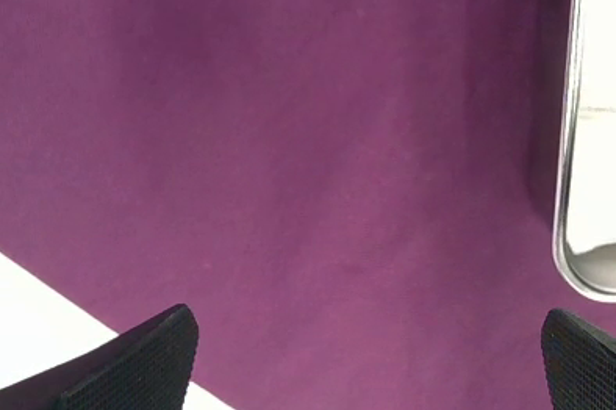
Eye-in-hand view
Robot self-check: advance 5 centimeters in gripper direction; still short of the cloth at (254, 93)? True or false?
True.
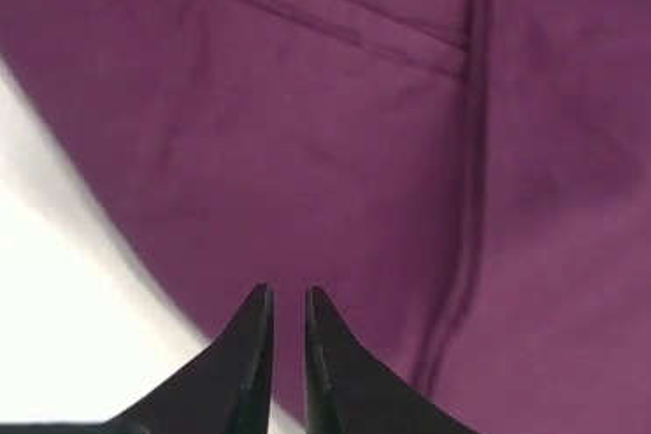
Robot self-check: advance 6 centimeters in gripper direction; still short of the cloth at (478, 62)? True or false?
True.
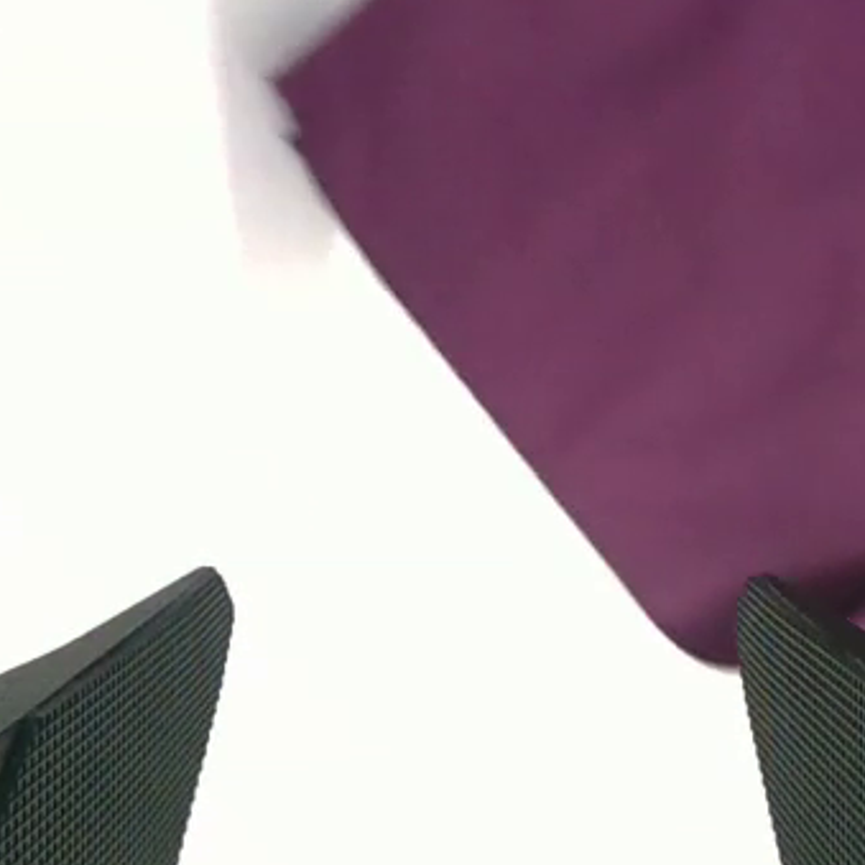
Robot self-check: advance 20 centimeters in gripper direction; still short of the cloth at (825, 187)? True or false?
False.
